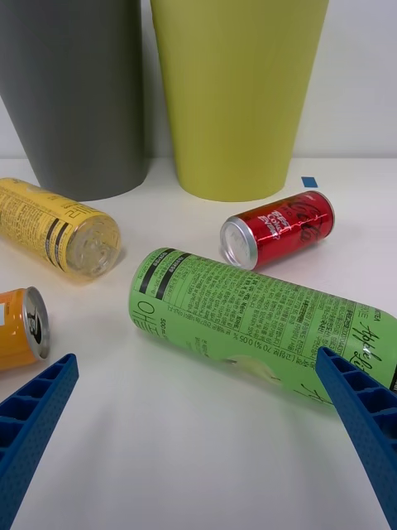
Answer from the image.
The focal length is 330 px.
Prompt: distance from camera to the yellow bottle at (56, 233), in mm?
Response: Close to 268 mm.

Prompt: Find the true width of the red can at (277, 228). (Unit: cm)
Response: That'd be about 5.1 cm.

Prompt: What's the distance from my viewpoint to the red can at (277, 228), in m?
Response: It's 0.287 m away.

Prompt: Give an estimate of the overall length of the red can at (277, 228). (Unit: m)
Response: My estimate is 0.116 m.

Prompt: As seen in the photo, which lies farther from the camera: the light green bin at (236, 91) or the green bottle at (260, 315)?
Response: The light green bin sits farther back.

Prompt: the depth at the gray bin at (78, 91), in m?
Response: It's 0.350 m away.

